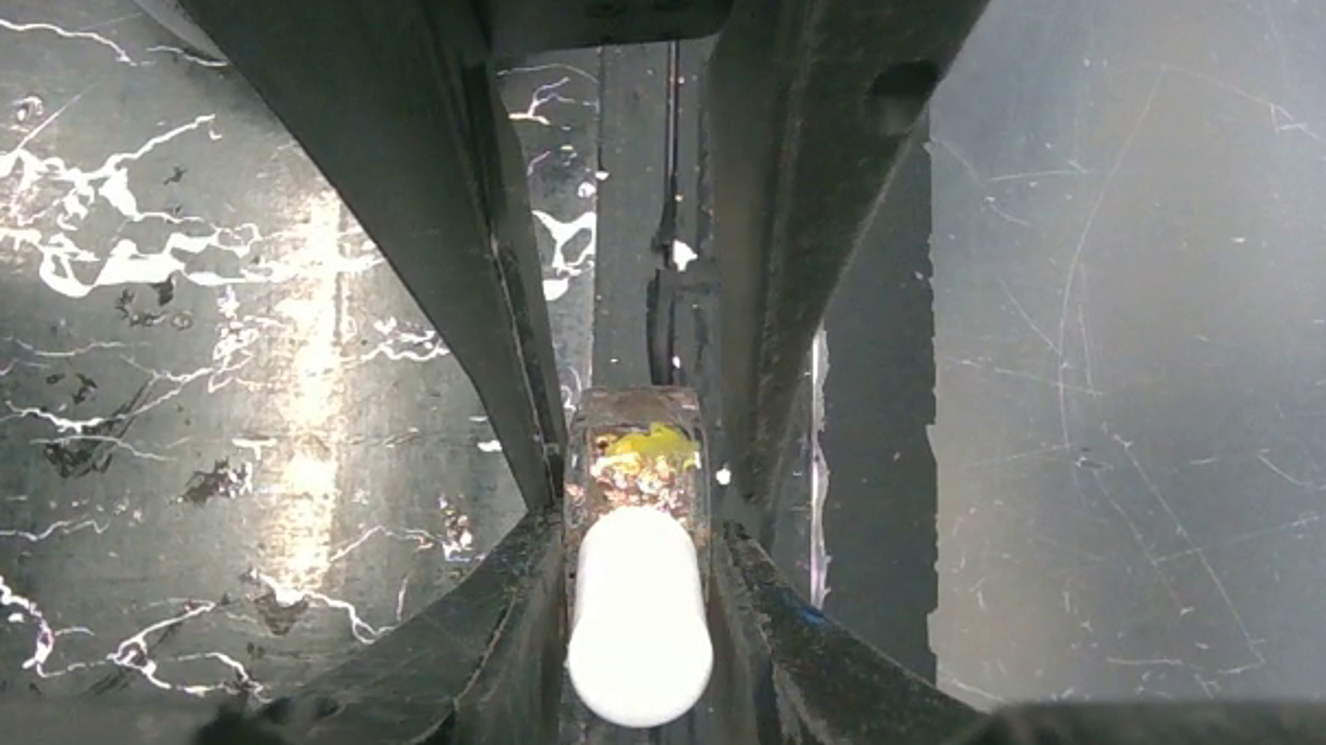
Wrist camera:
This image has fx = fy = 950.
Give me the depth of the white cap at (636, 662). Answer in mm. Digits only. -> 104
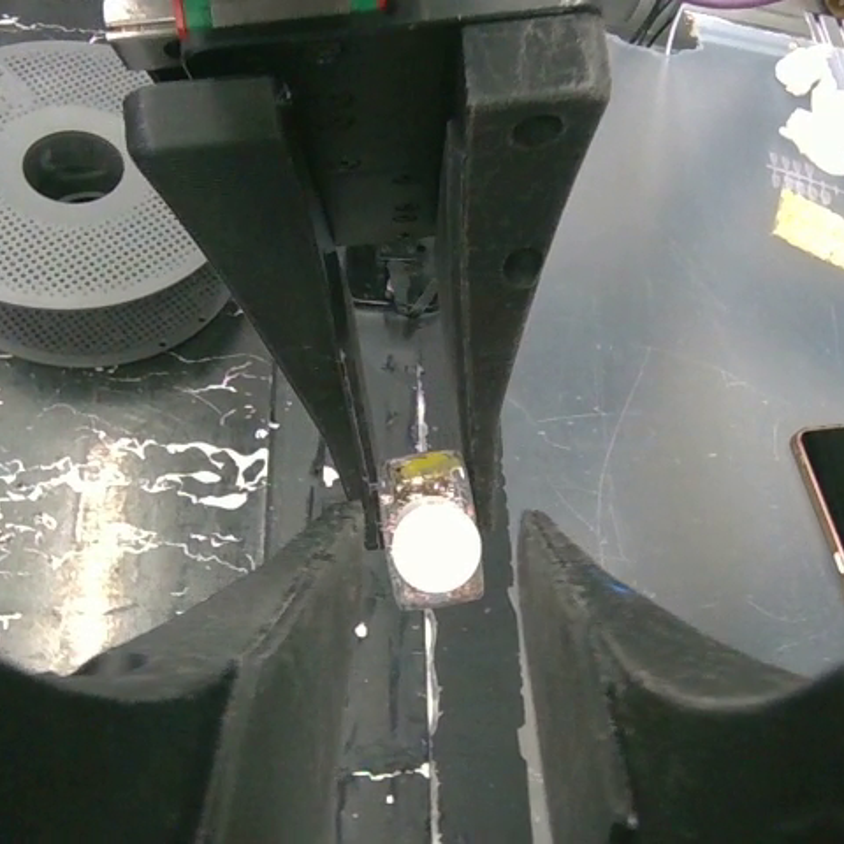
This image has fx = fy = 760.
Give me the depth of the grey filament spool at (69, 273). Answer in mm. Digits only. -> 410
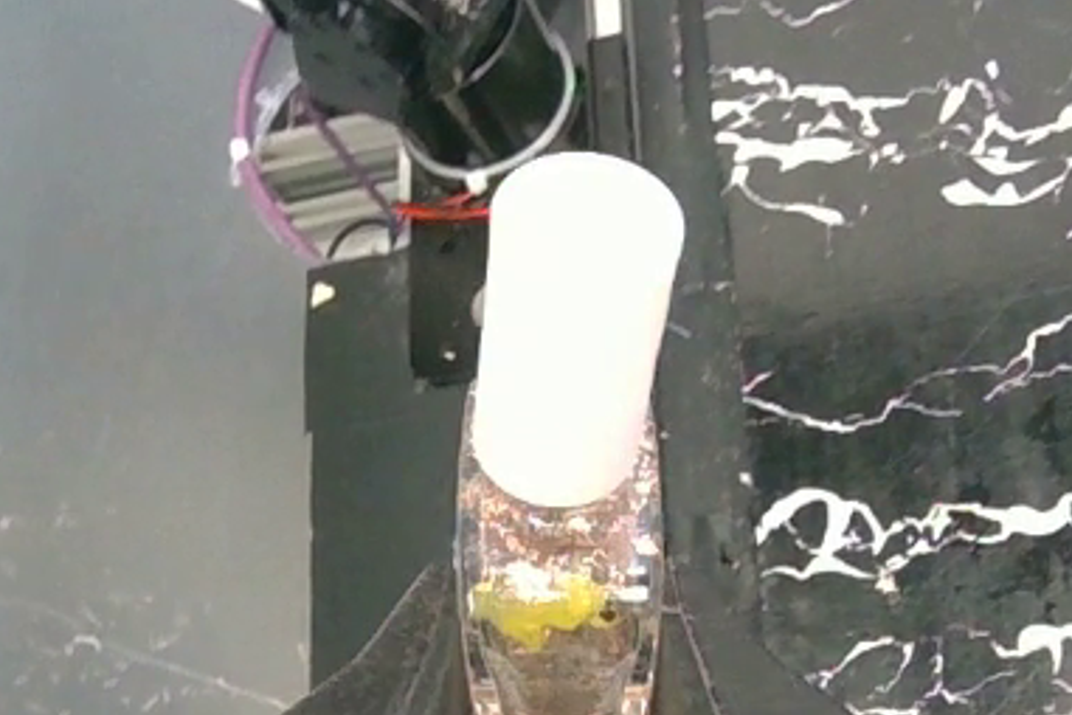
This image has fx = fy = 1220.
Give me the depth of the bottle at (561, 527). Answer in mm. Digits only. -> 117
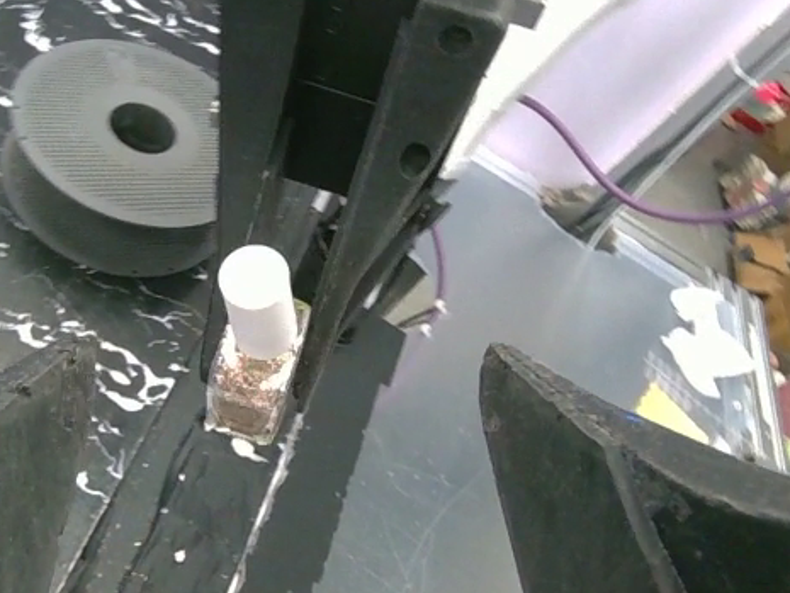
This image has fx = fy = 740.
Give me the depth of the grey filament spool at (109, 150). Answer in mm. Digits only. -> 551
